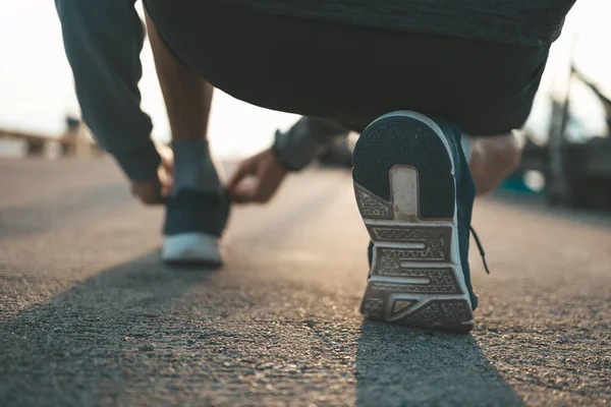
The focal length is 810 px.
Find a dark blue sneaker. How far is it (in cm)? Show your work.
Location: (415, 221)
Opposite edges: (403, 111), (428, 327)
Size in the image = √((428 - 403)² + (327 - 111)²) = 217 px
Physical size ≈ 25.0 cm
Distance from the camera = focal length × physical size / size in the image = 810 × 25.0 / 217 = 93.3 cm
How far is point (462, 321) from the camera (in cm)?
95.0
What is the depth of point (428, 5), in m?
0.89
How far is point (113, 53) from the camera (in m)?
1.01
